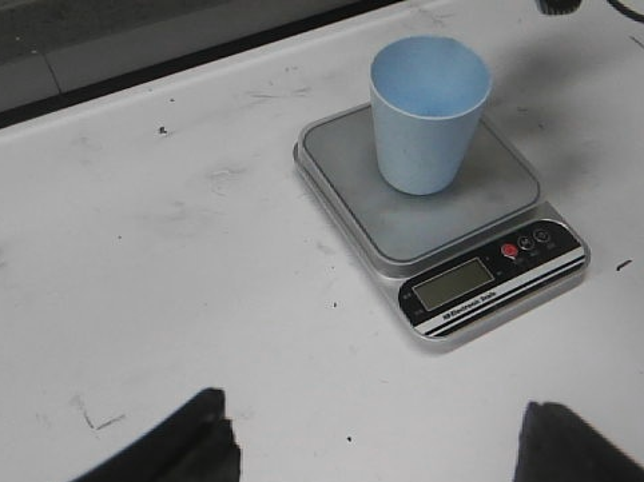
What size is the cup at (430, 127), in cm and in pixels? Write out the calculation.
Physical size ≈ 9.9 cm
Opposite edges: (430, 36), (430, 192)
Apparent size = 192 - 36 = 156 px
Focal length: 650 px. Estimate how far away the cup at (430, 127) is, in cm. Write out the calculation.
Depth = focal length * physical size / apparent size = 650 * 9.9 / 156 = 41.2 cm
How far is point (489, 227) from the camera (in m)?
0.45
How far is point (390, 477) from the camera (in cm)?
38.6
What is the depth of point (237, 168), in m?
0.51
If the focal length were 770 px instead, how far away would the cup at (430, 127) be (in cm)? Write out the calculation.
Depth = focal length * physical size / apparent size = 770 * 9.9 / 156 = 48.9 cm
